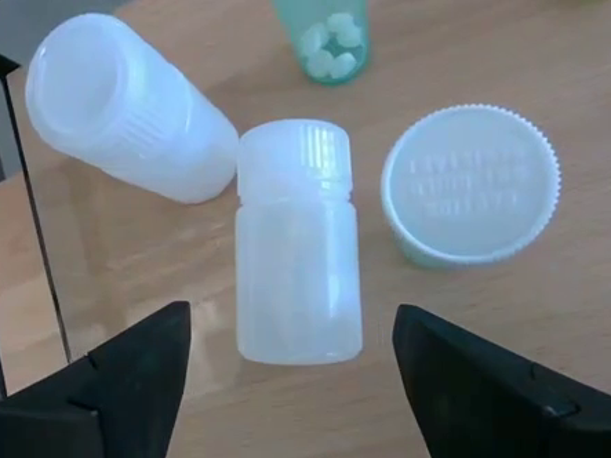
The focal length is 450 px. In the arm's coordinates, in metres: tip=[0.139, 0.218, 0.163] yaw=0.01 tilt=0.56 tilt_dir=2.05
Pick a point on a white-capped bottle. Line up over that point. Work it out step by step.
White-capped bottle: pixel (299, 320)
Where the gripper would land: (295, 327)
Offset right in the image: about 0.002 m
Offset up in the image: about 0.002 m
Image right, in the arm's axes = (cos(yaw), sin(yaw)) = (cos(0.01), sin(0.01)) = (1.000, 0.010)
Image up, in the arm's axes = (-sin(yaw), cos(yaw)) = (-0.010, 1.000)
Move = offset right * image right + offset up * image up = 0.002 * (1.000, 0.010) + 0.002 * (-0.010, 1.000) = (0.002, 0.002) m
Target = tip + move = (0.139, 0.218) + (0.002, 0.002) = (0.141, 0.220) m
Length of the move = sqrt(0.002^2 + 0.002^2) = 0.003 m
Already lined up (within 0.02 m)? 0.003 < 0.02, so yes
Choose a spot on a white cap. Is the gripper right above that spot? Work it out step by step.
White cap: pixel (472, 167)
Where the gripper would land: (295, 327)
Offset right in the image: about 0.036 m
Offset up in the image: about 0.027 m
Image right, in the arm's axes = (cos(yaw), sin(yaw)) = (cos(0.01), sin(0.01)) = (1.000, 0.010)
Image up, in the arm's axes = (-sin(yaw), cos(yaw)) = (-0.010, 1.000)
Move = offset right * image right + offset up * image up = 0.036 * (1.000, 0.010) + 0.027 * (-0.010, 1.000) = (0.036, 0.027) m
Target = tip + move = (0.139, 0.218) + (0.036, 0.027) = (0.175, 0.245) m
Length of the move = sqrt(0.036^2 + 0.027^2) = 0.045 m
Lined up (within 0.02 m)? 0.045 >= 0.02, so no
